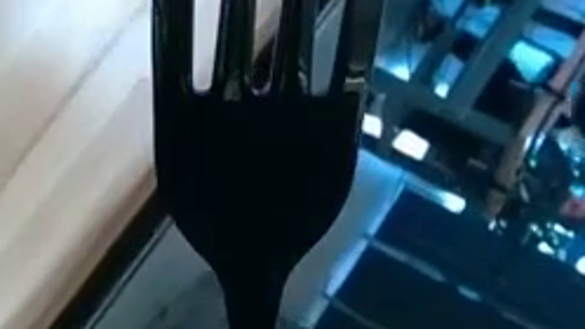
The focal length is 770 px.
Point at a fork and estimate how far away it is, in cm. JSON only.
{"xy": [254, 139], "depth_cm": 9.7}
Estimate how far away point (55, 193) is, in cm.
41.2
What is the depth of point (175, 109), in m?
0.097
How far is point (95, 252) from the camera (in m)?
0.485
